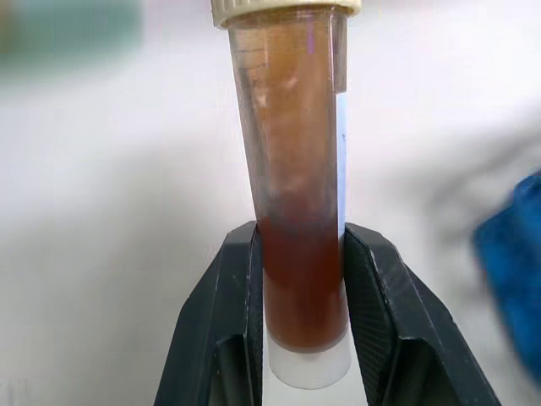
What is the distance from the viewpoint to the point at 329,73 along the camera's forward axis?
0.071m

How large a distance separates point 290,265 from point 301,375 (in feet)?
0.137

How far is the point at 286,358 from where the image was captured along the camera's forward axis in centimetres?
10.1

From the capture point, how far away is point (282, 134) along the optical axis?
0.074 m

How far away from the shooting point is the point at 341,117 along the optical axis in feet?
0.252

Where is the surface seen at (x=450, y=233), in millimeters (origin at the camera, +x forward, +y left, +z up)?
(202, -109, -17)

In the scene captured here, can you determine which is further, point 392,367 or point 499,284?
point 499,284

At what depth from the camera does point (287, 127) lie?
7.3 cm

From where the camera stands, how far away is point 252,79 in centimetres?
7.2

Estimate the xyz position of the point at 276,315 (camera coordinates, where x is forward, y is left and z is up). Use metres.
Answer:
(0.096, -0.002, -0.032)

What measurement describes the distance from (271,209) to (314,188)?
0.012 meters

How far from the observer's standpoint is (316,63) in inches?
2.71

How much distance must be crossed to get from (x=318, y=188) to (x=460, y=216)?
0.169 metres

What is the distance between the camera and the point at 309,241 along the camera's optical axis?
0.271ft

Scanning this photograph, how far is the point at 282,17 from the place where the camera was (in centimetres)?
6.5

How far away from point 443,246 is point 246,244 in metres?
0.162

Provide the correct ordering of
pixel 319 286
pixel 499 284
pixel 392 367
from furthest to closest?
pixel 499 284 → pixel 319 286 → pixel 392 367

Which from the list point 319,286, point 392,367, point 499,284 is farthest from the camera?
point 499,284

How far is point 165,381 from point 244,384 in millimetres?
16

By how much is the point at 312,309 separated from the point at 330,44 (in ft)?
0.214

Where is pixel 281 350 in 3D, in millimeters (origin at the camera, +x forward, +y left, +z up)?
(100, -3, -44)

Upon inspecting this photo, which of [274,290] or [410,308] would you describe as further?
[274,290]

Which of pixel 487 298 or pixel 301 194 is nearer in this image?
pixel 301 194
